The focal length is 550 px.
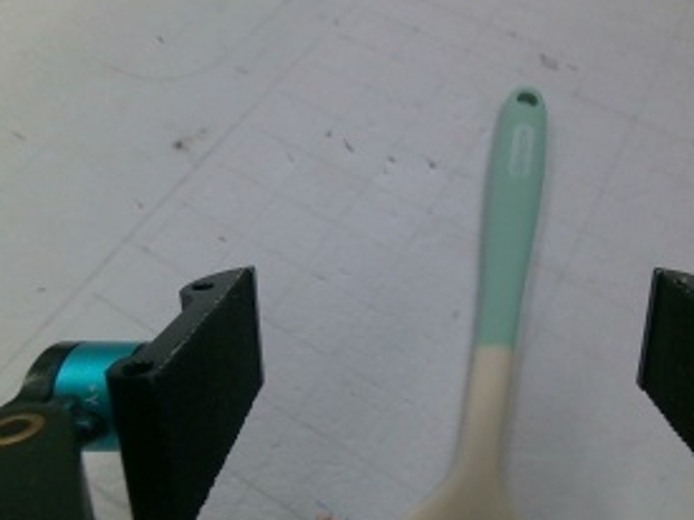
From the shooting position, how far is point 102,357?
0.08 metres

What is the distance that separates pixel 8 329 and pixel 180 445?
12.0 centimetres

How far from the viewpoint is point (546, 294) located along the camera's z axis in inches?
6.52

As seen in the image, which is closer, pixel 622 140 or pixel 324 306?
pixel 324 306

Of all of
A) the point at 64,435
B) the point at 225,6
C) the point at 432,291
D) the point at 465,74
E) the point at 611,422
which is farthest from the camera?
the point at 225,6

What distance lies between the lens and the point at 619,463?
0.14 metres

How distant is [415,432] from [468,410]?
16mm

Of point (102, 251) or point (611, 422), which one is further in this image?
point (102, 251)

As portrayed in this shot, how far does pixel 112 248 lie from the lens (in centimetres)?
18.0

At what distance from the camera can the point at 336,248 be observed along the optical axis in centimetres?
17.7

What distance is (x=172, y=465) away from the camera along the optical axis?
72 mm

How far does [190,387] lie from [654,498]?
4.92 inches

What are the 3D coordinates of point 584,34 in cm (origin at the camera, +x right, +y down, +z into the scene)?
(10.1, -9.6, 22.6)

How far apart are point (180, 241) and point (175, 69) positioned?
8.0 centimetres

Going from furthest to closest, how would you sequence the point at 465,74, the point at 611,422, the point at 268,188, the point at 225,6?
the point at 225,6 > the point at 465,74 > the point at 268,188 > the point at 611,422

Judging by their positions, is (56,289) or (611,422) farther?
(56,289)

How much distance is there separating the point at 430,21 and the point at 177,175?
124mm

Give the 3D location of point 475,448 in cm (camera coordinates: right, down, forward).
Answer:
(3.5, 5.1, 14.3)

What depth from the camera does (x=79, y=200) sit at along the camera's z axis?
19.0 cm

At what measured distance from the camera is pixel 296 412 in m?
0.15

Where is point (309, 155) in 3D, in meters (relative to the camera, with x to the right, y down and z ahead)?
(-0.013, -0.037, 0.197)

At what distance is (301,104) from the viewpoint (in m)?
0.21

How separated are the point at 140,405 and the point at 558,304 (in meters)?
0.13
